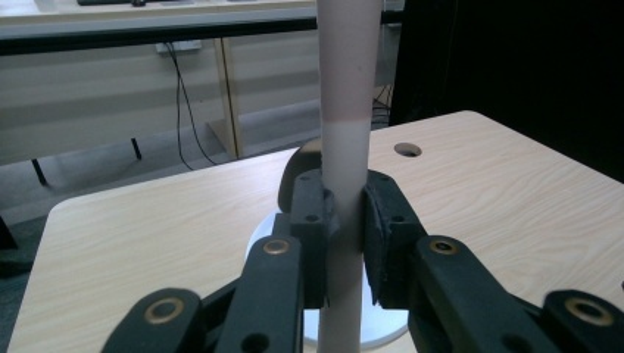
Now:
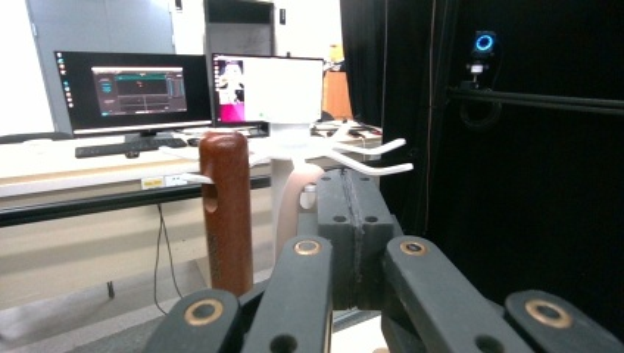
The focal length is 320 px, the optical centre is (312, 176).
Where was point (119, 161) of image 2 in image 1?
[125, 8]
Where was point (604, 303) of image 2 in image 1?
[611, 149]
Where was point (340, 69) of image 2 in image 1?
out of view
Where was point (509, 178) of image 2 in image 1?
[543, 27]
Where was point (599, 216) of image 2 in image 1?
out of view
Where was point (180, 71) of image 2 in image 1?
out of view
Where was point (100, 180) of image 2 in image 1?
[111, 26]
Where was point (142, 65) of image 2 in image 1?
out of view
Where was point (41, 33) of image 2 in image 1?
out of view
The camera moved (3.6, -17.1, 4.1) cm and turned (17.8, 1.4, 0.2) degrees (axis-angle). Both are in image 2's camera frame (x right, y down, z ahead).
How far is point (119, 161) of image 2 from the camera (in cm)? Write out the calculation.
In image 1: (125, 8)
Lens distortion: small
Corrected for the turn = (125, 8) rotated by (-17.8, -1.4, -0.2) degrees = (134, 119)
Parallax in y = 119 − 161 = -42 px
Pixels from centre = 119 − 176 = -57 px
Depth = (focal length × move down − pixels from centre × move ahead) / parallax = (320 × (-17.1) − (-57) × 4.1) / (-42) = (-5472 − (-233.7)) / (-42) = -5238.3 / (-42) = 124.7 cm
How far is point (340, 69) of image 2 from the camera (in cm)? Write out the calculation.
In image 1: out of view, so can't triangulate
Estimated depth ≈ 381.6 cm
